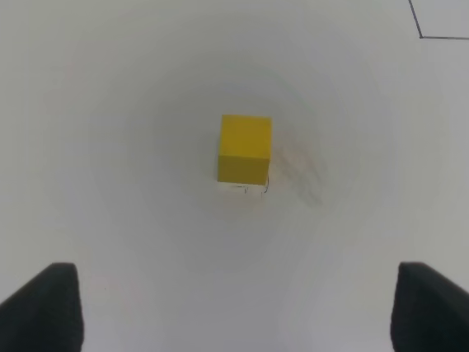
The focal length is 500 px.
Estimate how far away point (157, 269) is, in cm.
32.4
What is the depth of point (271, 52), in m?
0.44
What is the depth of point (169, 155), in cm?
37.4
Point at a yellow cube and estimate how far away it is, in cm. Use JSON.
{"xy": [244, 156], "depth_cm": 32.8}
